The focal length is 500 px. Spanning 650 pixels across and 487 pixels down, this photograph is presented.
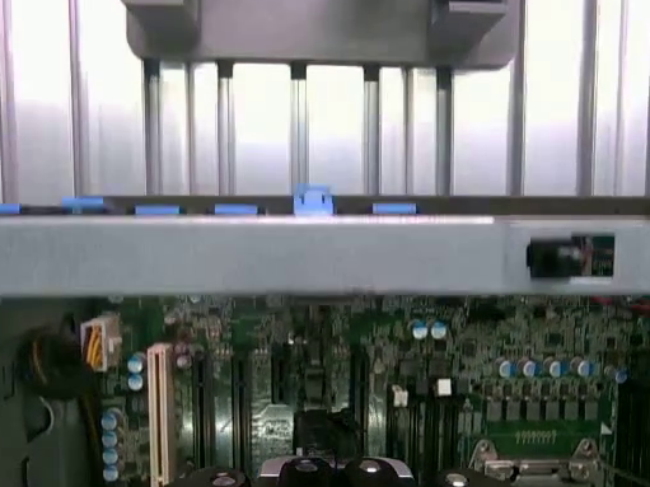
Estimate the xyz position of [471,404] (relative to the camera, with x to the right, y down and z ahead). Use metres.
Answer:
(0.077, 0.086, 0.263)

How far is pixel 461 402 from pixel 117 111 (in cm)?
24.2

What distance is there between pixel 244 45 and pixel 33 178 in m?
0.136

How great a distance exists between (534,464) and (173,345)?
0.659 ft

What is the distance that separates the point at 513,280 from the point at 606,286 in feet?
0.070

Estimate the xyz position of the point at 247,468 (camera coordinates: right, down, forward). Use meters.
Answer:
(-0.041, 0.119, 0.257)

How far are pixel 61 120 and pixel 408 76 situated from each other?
0.191 meters

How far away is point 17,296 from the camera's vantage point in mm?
106

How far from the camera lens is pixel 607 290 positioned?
0.113 meters

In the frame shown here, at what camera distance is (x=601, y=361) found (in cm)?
26.8

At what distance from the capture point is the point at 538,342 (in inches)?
10.45

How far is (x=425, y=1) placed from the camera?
0.908 feet

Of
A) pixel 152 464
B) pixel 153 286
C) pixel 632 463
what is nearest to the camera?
pixel 153 286

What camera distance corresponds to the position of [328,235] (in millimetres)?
108

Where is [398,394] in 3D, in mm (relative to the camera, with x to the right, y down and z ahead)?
(36, 74, 243)

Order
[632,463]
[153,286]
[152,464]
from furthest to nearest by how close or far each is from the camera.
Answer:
[632,463]
[152,464]
[153,286]

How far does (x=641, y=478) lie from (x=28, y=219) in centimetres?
31.5

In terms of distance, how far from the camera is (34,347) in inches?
7.71

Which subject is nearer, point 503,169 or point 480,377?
point 480,377

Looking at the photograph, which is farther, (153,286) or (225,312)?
(225,312)

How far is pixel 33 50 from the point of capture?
26.7cm

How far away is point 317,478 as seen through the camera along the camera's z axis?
0.101 m

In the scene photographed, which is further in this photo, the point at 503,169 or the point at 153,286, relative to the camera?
the point at 503,169
